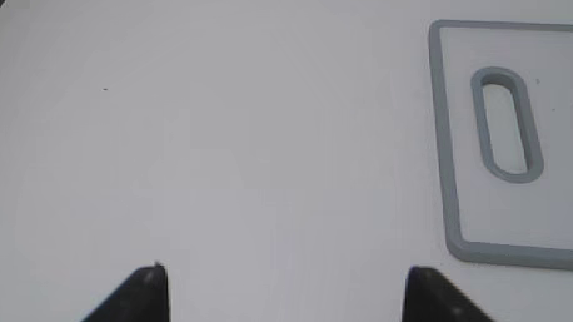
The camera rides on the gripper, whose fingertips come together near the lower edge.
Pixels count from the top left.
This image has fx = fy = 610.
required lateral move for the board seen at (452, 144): right
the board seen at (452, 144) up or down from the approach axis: down
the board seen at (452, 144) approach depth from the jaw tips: 0.310 metres
